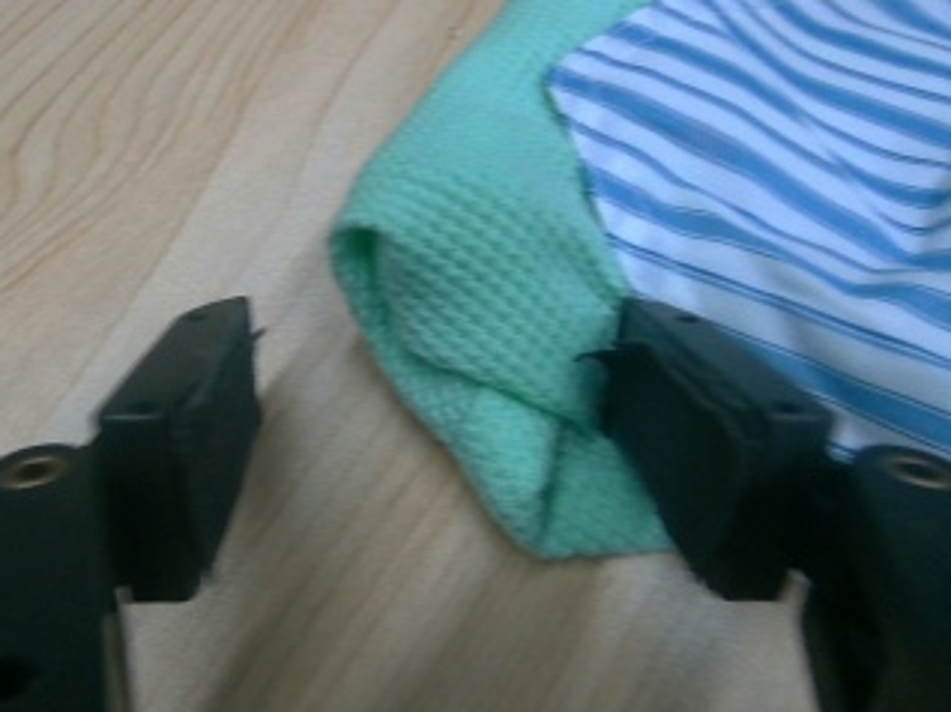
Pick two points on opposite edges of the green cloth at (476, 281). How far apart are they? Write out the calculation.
Physical size ≈ 4.0 cm
Endpoints: (346, 287), (618, 275)
Size in the image = √((618 - 346)² + (287 - 275)²) = 272 px
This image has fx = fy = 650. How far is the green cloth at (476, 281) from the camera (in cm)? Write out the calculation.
Distance from the camera = focal length · physical size / size in the image = 650 · 4.0 / 272 = 9.6 cm
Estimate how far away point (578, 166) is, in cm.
10.3
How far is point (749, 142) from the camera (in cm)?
11.2
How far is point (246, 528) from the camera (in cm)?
10.1
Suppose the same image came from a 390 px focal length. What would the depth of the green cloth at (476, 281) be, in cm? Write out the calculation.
Distance from the camera = focal length · physical size / size in the image = 390 · 4.0 / 272 = 5.7 cm
